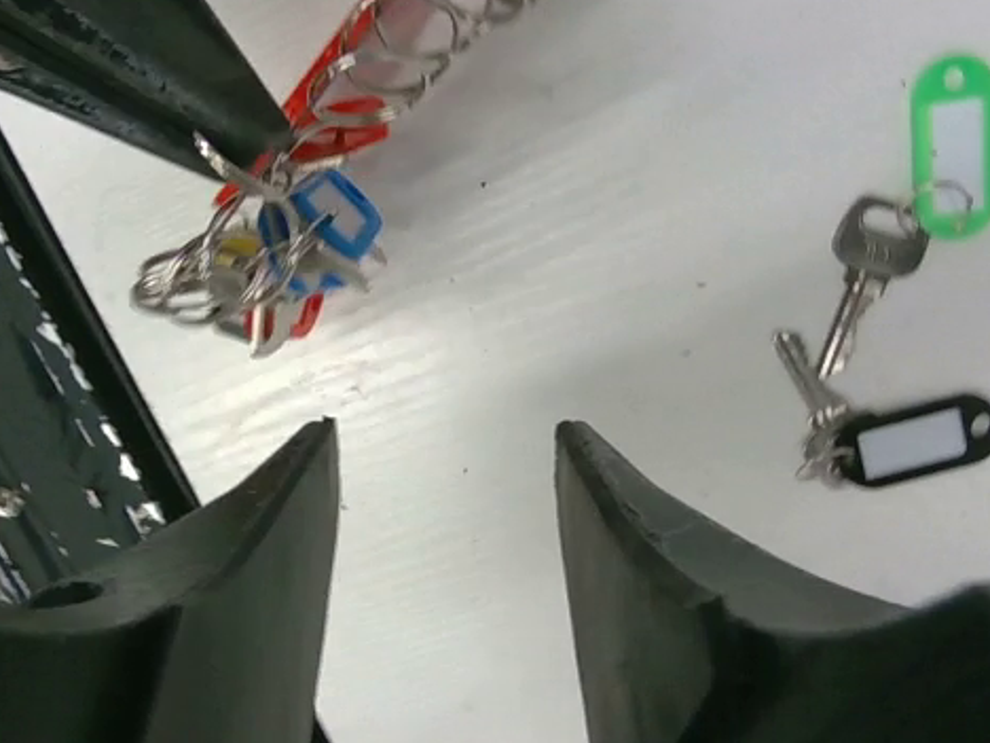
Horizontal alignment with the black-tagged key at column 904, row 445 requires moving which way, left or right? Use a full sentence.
To line up with the black-tagged key at column 904, row 445, the gripper must shift right.

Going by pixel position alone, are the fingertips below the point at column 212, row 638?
No.

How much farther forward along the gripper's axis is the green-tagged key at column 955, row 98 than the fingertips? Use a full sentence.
Counting only the direction the gripper points, the green-tagged key at column 955, row 98 is ahead of the jaw tips by 106 mm.

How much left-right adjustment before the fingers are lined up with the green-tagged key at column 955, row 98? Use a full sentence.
Centering the tool tip on the green-tagged key at column 955, row 98 calls for a sideways translation of 134 mm right.

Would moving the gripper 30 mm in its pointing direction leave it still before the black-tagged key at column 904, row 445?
Yes

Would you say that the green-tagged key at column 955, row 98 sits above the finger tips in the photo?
Yes.

